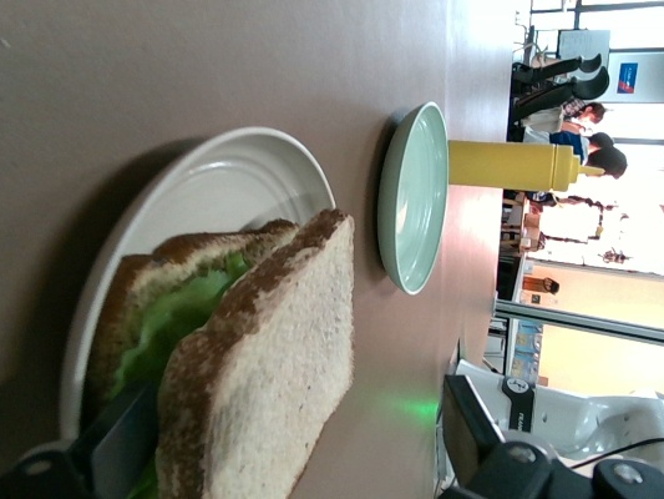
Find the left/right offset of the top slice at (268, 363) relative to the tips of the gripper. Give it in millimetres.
Left 13 millimetres
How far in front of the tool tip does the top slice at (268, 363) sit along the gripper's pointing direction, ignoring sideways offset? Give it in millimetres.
~8 millimetres
